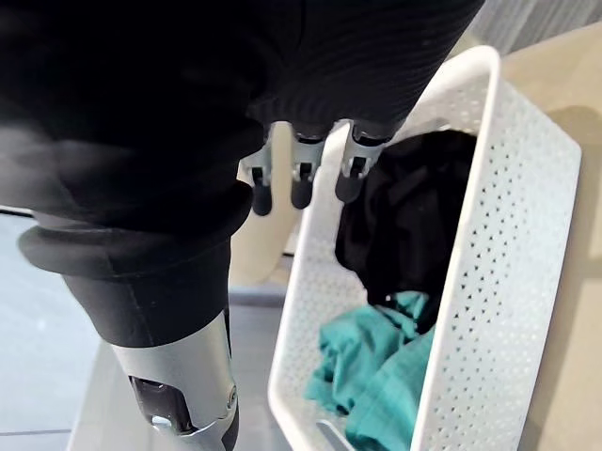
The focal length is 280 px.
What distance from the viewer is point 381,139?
11.1 cm

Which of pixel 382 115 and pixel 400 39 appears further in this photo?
pixel 382 115

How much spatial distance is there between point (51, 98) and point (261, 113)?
0.041m

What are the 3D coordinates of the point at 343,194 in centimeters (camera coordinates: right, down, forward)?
(3.2, -2.8, 18.1)

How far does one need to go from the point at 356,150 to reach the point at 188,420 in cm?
11.8

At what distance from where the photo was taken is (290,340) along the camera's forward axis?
35.3 cm

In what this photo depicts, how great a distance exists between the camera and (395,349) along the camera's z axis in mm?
277

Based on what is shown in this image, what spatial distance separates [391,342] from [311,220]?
0.535 ft

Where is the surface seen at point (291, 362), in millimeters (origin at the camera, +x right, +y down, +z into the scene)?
(-3, 155, 351)

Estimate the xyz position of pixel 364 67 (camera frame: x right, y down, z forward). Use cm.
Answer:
(1.4, -3.3, 5.5)

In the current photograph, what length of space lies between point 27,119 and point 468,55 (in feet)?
0.740

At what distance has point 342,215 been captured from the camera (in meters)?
0.356

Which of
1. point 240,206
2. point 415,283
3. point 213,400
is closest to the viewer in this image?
point 240,206

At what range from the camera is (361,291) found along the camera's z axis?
0.374 metres

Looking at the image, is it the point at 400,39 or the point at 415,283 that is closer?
the point at 400,39

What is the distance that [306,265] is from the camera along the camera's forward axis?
358 mm

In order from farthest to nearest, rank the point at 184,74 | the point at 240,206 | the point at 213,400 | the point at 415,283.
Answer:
the point at 415,283
the point at 213,400
the point at 240,206
the point at 184,74

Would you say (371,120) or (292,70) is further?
(371,120)

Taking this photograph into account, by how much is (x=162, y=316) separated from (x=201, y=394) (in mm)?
31

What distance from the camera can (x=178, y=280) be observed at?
0.061 meters

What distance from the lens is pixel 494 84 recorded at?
16.0cm

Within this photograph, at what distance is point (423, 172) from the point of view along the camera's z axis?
0.868 feet

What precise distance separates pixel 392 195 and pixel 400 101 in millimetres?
226
